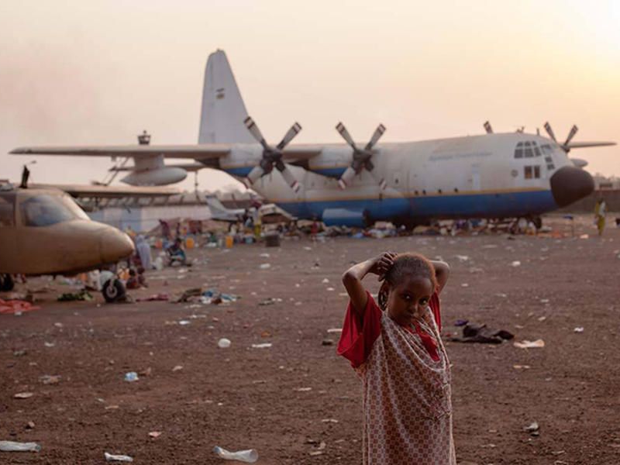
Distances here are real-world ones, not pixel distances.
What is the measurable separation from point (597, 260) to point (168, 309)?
34.4 ft

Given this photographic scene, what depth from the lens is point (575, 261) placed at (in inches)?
715

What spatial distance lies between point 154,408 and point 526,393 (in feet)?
9.55

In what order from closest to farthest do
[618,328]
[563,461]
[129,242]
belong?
[563,461]
[618,328]
[129,242]

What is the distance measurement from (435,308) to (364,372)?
21.4 inches

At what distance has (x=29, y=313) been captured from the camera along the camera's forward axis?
12288mm

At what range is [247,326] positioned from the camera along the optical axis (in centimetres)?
1024

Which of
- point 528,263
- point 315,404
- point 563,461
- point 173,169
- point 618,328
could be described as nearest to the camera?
point 563,461

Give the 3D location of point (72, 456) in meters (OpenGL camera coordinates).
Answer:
(-1.49, -1.41, -5.06)

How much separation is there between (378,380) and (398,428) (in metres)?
0.21

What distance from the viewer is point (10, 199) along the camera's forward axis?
1343 cm

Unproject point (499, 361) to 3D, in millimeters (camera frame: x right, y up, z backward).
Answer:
(1790, -1219, -7615)

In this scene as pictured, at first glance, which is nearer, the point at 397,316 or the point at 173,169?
the point at 397,316

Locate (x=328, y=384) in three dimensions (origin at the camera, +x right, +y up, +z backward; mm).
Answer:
(154, -1290, -6835)

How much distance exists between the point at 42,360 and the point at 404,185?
963 inches

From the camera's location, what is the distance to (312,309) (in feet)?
38.1

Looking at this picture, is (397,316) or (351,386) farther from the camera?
(351,386)

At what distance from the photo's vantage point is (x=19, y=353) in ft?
28.7

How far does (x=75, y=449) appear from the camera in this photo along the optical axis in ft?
17.1

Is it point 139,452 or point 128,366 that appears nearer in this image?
point 139,452

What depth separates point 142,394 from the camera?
6.74 meters

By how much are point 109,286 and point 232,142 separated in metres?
27.7

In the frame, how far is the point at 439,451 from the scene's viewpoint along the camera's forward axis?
3.27 metres
